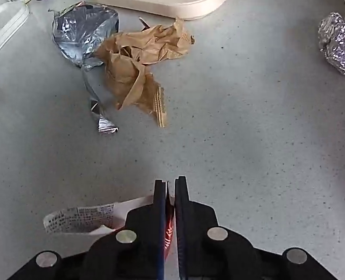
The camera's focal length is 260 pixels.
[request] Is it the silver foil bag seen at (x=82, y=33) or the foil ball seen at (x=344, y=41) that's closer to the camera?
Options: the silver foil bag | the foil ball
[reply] the foil ball
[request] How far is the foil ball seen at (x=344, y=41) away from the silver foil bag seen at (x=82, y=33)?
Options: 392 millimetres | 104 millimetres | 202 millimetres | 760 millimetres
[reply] 202 millimetres
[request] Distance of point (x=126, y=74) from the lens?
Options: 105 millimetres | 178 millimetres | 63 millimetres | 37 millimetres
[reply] 178 millimetres
